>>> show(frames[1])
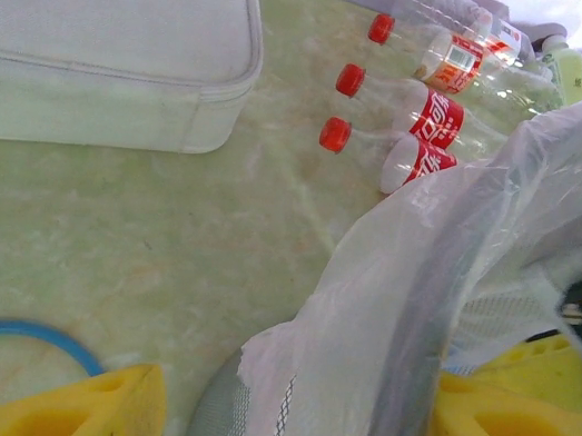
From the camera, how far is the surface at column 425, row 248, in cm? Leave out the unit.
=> 9.4
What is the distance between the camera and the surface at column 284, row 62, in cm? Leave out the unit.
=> 46.8
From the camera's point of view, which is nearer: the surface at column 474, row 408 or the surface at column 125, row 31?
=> surface at column 474, row 408
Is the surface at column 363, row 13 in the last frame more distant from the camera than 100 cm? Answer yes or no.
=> no
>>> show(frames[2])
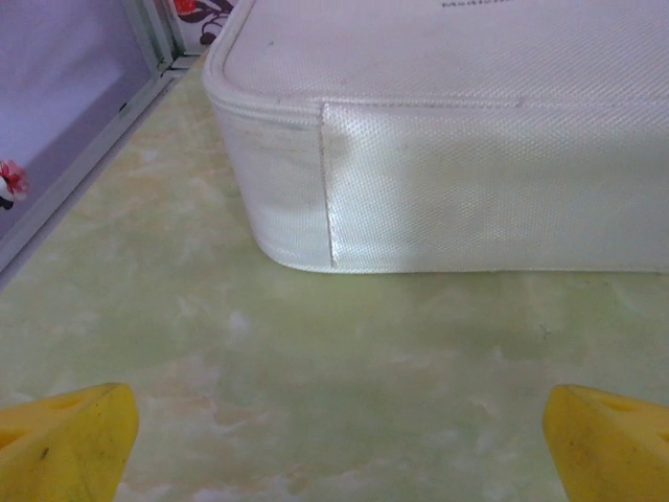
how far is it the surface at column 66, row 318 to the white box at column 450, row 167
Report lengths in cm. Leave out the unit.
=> 19.2
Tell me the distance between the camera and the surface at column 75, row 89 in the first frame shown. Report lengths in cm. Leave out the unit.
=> 28.4
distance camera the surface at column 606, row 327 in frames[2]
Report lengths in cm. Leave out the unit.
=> 17.8
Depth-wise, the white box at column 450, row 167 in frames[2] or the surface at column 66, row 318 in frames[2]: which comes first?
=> white box at column 450, row 167 in frames[2]
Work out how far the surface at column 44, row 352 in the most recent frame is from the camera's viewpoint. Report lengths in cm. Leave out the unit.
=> 18.8
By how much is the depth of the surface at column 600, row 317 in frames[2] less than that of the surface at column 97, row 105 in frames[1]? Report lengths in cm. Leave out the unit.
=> 12.0
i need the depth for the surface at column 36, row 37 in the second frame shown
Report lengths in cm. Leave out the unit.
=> 31.6
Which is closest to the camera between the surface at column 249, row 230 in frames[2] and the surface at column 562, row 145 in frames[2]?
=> surface at column 562, row 145 in frames[2]
